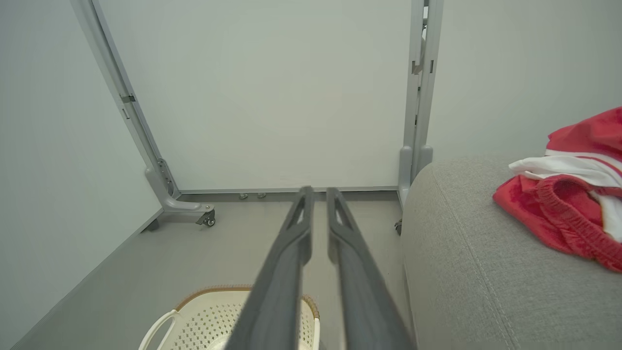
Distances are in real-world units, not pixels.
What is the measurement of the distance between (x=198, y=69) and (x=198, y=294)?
2.236 feet

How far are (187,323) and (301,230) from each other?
1.797 ft

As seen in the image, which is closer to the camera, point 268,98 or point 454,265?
point 454,265

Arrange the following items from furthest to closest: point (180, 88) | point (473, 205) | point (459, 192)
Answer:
point (180, 88) > point (459, 192) > point (473, 205)

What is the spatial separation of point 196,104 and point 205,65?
144mm

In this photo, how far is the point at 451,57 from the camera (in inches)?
25.95

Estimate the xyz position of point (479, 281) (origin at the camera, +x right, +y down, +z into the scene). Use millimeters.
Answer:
(190, 119, 261)

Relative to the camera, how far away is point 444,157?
0.795 m

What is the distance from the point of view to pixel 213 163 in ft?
3.138

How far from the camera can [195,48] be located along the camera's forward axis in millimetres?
752

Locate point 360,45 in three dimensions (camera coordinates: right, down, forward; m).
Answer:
(0.146, -0.374, 0.687)

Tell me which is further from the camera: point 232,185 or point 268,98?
point 232,185

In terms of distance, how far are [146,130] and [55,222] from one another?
1.441 ft

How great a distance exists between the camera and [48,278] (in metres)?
0.565

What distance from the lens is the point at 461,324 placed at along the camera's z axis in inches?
9.98

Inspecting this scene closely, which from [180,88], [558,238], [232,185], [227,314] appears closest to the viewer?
[558,238]

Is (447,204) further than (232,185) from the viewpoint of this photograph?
No

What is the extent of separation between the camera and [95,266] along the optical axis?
2.232ft

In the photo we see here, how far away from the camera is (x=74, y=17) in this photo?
2.043ft

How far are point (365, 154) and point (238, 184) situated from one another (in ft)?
1.716

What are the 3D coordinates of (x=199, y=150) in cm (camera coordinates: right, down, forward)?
(-43.6, -9.3, 93.6)

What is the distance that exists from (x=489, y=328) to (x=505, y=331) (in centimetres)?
1.5

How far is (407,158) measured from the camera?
80.7cm
